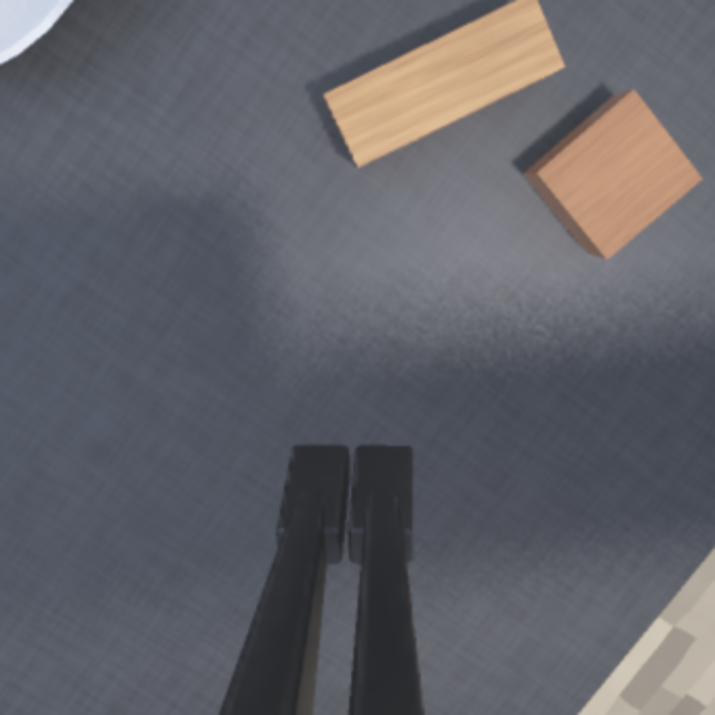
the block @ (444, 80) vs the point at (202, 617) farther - the point at (202, 617)
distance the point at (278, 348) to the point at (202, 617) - 0.13 metres
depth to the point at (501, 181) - 0.35 metres
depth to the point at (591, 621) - 0.39 metres
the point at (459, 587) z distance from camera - 0.39 metres
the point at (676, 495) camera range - 0.38 metres
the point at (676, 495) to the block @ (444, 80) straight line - 0.22 metres
